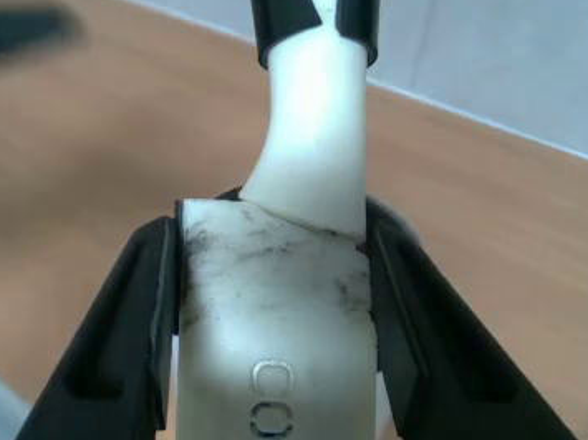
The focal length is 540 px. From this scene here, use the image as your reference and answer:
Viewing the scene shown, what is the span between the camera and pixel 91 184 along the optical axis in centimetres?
63.6

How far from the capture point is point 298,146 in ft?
0.407

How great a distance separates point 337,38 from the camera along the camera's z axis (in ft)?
0.421

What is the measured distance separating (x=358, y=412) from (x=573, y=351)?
463 millimetres

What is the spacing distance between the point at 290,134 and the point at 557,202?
59.1 cm

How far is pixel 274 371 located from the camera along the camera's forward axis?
0.370ft

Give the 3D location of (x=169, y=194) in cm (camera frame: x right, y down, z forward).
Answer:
(-14.7, -3.1, 62.8)

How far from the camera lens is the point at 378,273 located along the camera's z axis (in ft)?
0.384

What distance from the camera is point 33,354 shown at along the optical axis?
47.3 centimetres

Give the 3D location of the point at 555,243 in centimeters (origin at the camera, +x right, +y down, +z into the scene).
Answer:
(27.0, 2.6, 59.6)

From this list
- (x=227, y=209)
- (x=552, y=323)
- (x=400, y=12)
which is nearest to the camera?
(x=227, y=209)

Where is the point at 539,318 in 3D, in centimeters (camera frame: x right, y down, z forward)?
(22.7, 9.3, 53.0)

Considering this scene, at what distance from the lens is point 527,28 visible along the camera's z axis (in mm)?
653

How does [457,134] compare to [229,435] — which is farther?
[457,134]

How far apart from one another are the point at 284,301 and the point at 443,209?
21.09 inches

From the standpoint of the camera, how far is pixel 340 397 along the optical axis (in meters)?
0.115

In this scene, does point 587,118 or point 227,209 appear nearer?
point 227,209

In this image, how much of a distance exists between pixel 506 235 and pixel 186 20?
0.635 m

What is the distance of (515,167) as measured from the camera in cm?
67.8

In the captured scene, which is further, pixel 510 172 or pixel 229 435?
pixel 510 172

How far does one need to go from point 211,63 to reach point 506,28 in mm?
408

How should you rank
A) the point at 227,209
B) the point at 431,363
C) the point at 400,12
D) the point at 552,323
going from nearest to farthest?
the point at 431,363
the point at 227,209
the point at 552,323
the point at 400,12

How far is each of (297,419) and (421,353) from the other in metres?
0.035
